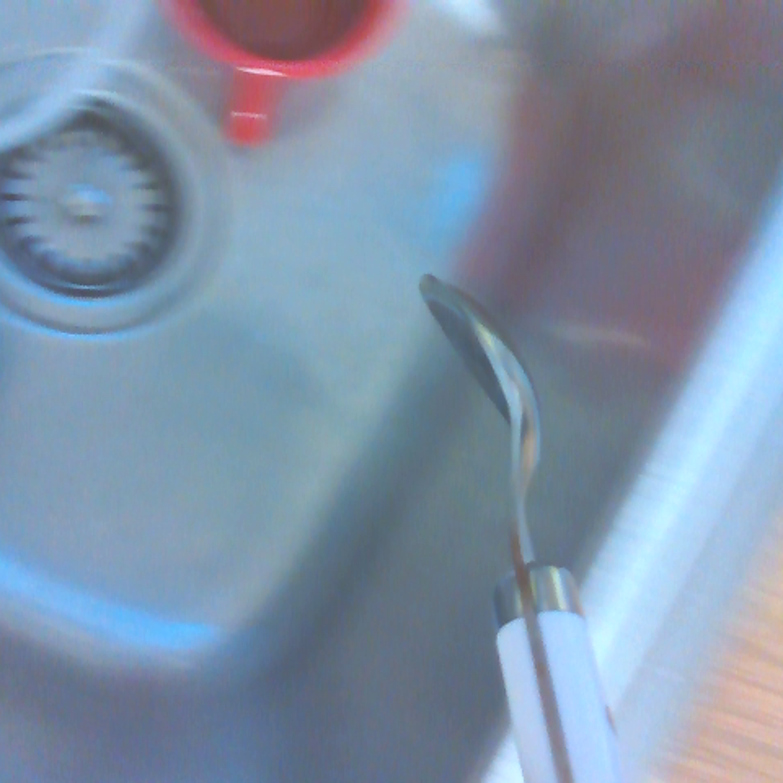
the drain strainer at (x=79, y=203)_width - 3.1 inches
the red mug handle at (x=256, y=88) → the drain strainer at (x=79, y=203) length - 3.9 inches
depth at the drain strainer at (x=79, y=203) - 16.8 inches
